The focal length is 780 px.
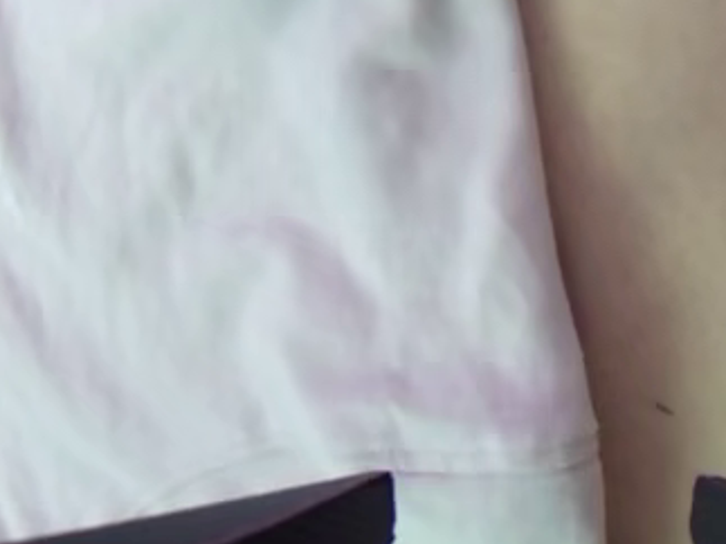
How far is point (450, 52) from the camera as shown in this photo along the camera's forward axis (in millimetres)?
140

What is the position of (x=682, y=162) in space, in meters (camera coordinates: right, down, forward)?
(0.054, -0.019, 0.124)

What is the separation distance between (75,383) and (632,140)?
0.535 ft

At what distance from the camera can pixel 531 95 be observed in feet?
0.443

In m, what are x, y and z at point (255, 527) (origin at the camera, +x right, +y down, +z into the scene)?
(-0.011, 0.024, 0.072)

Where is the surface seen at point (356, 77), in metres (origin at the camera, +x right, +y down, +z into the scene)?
(-0.002, -0.038, 0.150)

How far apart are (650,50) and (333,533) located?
0.094m

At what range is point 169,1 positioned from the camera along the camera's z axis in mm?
169

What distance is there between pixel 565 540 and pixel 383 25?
0.359 feet

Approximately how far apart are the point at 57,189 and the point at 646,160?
15.0 cm

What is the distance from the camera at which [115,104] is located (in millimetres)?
182

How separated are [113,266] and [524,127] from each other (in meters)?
0.112

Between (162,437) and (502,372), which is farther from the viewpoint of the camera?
(162,437)

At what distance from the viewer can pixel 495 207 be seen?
141mm

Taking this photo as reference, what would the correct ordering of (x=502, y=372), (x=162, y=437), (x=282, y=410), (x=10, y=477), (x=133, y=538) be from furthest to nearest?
(x=10, y=477) → (x=162, y=437) → (x=282, y=410) → (x=502, y=372) → (x=133, y=538)

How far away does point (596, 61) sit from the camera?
0.419 ft

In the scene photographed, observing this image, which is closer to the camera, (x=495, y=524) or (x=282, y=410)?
(x=495, y=524)

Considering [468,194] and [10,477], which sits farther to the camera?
[10,477]

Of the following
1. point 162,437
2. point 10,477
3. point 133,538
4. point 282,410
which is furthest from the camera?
point 10,477

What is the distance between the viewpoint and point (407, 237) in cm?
15.1

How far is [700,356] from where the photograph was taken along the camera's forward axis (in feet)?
0.425

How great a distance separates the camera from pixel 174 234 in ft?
0.589

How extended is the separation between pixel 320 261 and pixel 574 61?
6.6 cm
